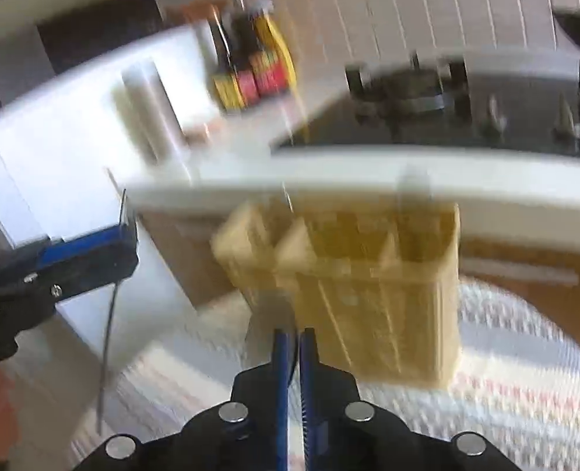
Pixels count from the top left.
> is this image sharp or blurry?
It's fairly soft and blurry, with repeated light smears across much of the scene.
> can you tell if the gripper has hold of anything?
Not for sure; there's a blurry grey shape by the black parts at the bottom, but a grip on it isn't clear.
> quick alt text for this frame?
Wrist camera view of black gripper parts in front of a tan open box, with a kitchen-style counter behind.
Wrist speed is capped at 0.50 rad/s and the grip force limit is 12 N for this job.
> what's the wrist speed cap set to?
0.50 rad/s
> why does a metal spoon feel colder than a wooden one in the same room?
Metal conducts heat away from your hand faster than wood does.
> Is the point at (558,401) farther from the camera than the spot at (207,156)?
no
